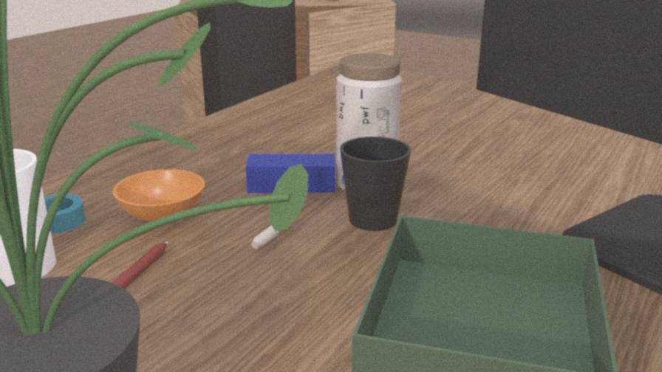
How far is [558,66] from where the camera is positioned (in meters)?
0.656

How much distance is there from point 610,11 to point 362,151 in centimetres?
26.2

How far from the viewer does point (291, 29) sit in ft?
5.467

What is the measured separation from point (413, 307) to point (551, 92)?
292 millimetres

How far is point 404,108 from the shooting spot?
99.5cm

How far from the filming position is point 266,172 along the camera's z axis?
0.708m

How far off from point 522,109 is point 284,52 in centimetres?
81.2

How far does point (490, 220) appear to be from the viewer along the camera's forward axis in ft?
2.168

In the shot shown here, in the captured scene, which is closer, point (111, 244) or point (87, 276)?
point (111, 244)

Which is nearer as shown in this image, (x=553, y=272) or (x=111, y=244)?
(x=111, y=244)

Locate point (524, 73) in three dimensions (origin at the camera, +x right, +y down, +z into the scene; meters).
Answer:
(0.203, -0.118, 0.691)

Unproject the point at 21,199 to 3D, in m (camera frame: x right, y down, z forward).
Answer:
(-0.248, 0.011, 0.529)

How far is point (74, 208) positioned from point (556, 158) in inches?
21.91

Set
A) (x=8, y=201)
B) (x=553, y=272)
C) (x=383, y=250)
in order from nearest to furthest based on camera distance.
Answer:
(x=8, y=201) → (x=553, y=272) → (x=383, y=250)

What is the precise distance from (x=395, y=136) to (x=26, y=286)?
1.441ft

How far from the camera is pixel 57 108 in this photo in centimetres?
28.7

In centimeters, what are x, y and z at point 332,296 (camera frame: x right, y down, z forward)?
(0.1, 9.0, 53.7)

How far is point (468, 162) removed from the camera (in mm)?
802

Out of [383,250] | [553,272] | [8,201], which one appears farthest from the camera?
[383,250]

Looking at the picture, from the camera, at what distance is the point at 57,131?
0.292 metres

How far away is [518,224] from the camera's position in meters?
0.654

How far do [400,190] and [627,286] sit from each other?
213 millimetres
